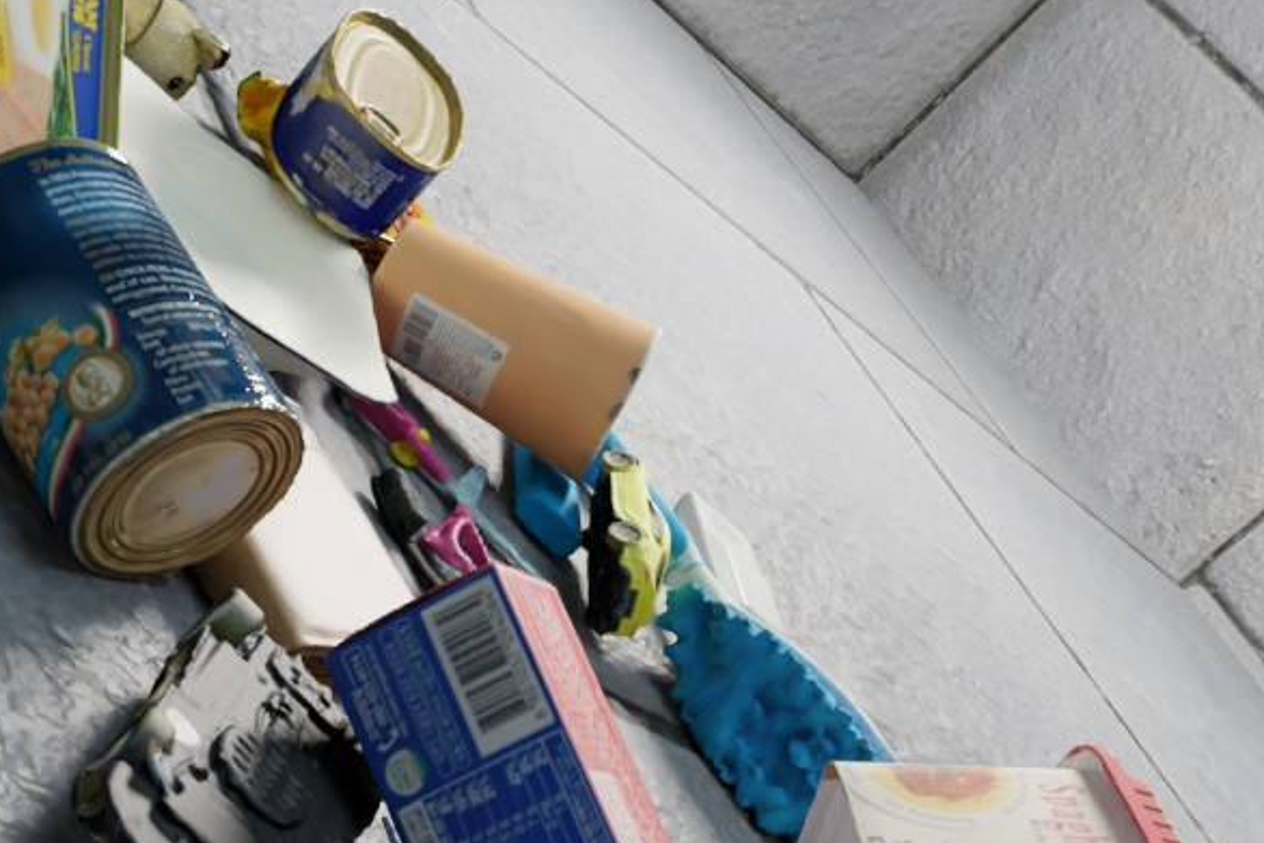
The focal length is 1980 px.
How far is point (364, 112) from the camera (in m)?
0.864
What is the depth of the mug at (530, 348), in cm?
87.8
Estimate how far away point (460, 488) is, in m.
0.806
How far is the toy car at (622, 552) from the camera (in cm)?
85.8
